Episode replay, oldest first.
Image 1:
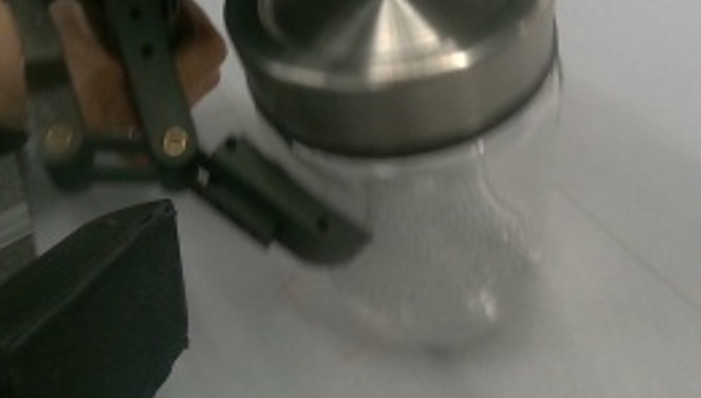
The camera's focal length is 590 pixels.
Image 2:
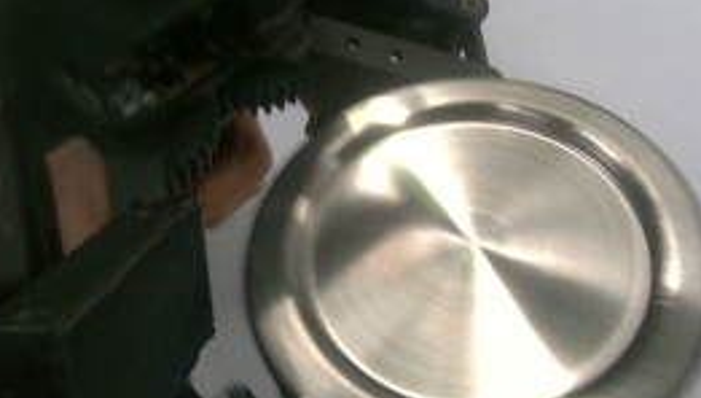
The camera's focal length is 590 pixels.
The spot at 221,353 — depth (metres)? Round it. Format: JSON {"estimate_m": 0.25}
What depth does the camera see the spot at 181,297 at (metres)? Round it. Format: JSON {"estimate_m": 0.09}
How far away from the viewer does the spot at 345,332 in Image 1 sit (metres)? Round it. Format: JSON {"estimate_m": 0.22}
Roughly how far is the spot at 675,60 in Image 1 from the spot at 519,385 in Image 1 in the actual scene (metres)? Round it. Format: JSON {"estimate_m": 0.18}
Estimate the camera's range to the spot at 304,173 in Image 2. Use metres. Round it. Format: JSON {"estimate_m": 0.10}
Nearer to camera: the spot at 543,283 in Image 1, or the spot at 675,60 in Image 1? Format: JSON {"estimate": "spot at 543,283 in Image 1"}
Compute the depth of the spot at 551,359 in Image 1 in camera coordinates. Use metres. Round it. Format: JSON {"estimate_m": 0.19}
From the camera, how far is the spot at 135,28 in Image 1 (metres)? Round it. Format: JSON {"estimate_m": 0.14}
